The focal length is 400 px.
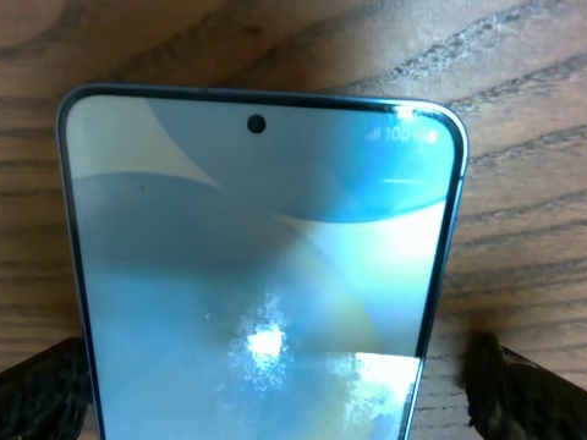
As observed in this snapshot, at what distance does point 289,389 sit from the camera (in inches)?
3.69

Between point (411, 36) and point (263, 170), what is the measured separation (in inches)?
1.45

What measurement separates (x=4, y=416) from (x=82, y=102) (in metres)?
0.057

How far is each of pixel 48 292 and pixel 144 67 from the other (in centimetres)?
5.9

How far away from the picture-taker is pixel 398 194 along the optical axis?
0.078 metres

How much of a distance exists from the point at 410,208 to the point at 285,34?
0.041 metres

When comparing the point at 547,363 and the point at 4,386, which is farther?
the point at 547,363

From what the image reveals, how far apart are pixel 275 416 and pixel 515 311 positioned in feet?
0.203

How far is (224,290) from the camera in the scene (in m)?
0.085

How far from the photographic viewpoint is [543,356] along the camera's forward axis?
9.6cm

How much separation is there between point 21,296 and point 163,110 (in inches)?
2.40

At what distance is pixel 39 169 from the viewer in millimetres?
84

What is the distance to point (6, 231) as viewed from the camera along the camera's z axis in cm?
8.9

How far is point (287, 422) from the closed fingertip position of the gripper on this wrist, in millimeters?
16

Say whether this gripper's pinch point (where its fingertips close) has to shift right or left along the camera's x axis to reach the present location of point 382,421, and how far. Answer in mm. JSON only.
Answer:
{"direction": "right", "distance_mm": 24}

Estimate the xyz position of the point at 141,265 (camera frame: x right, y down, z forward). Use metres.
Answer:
(-0.032, 0.010, 0.084)

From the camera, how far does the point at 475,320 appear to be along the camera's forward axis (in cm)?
9.3

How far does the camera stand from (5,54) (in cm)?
7.6

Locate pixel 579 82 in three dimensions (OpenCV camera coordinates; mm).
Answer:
(54, -26, 75)

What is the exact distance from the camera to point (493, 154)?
0.080m

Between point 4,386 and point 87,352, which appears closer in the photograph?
point 4,386

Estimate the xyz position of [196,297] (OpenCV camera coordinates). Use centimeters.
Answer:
(-2.1, 1.7, 8.6)

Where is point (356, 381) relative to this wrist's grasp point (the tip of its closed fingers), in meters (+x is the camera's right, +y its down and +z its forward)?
(0.017, 0.004, -0.002)
